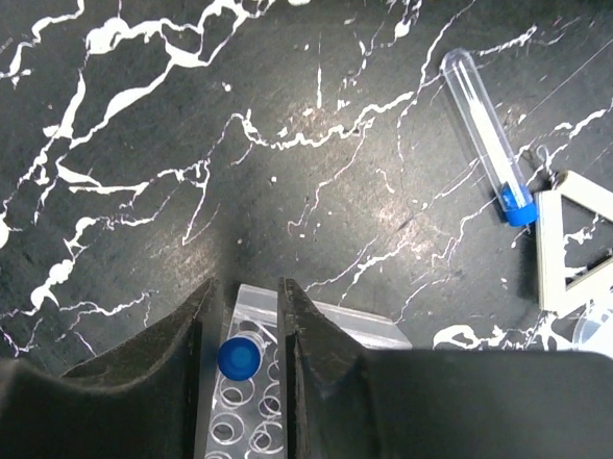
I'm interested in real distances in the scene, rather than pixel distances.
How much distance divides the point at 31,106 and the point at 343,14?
14.6 centimetres

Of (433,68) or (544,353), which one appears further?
(433,68)

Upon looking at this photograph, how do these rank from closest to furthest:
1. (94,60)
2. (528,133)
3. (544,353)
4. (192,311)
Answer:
(544,353), (192,311), (94,60), (528,133)

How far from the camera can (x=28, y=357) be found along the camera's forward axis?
0.21m

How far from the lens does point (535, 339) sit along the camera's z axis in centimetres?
23.2

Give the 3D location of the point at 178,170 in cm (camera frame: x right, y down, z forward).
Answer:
(-5.9, -2.7, 20.5)

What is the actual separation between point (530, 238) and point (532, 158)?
3.8 cm

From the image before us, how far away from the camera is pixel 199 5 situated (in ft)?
0.64

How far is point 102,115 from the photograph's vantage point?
0.20 metres

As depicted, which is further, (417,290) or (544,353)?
(417,290)

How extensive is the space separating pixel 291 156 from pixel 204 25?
0.227 feet

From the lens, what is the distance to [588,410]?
3.3cm

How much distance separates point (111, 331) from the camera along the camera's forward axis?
0.21 metres

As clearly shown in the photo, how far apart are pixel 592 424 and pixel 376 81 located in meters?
0.19

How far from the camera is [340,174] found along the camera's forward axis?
21.2cm

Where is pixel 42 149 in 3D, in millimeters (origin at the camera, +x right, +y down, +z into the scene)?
(-121, -37, 198)

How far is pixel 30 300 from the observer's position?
206 mm

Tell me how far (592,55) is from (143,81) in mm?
204

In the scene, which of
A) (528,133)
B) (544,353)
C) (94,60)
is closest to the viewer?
(544,353)

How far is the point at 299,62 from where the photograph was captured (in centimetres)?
20.3

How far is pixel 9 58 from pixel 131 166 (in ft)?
0.23

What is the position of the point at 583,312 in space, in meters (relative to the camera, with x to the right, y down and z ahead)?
(0.135, 0.041, 0.231)

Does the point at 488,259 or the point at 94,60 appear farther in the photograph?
the point at 488,259
